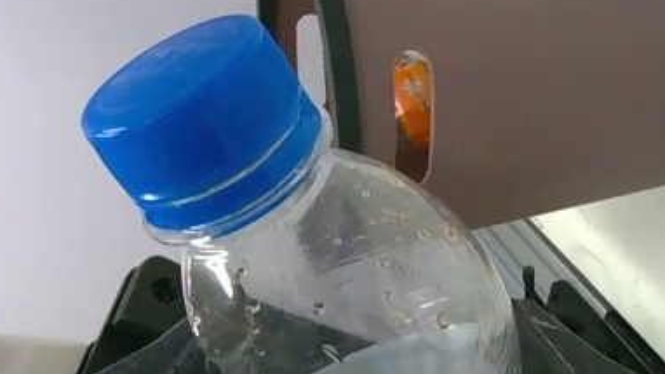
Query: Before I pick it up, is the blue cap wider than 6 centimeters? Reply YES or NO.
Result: NO.
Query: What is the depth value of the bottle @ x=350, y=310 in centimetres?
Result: 11.2
